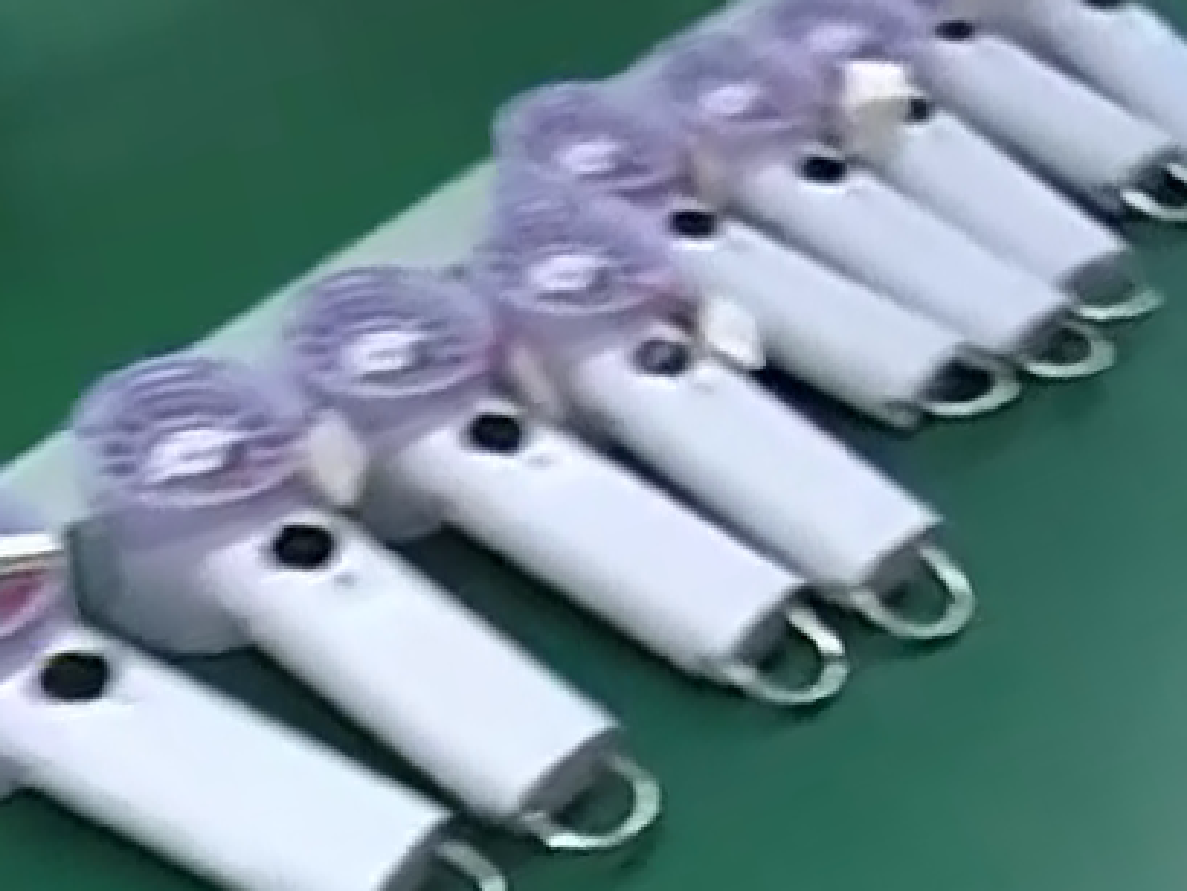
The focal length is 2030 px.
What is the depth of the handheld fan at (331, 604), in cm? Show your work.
Opposite edges: (121, 368), (604, 851)
Actual span: about 18.5 cm
Span in pixels = sqrt((604 - 121)^2 + (851 - 368)^2) = 683 px
Distance from the camera = focal length * actual span / span in pixels = 2030 * 18.5 / 683 = 55.0 cm
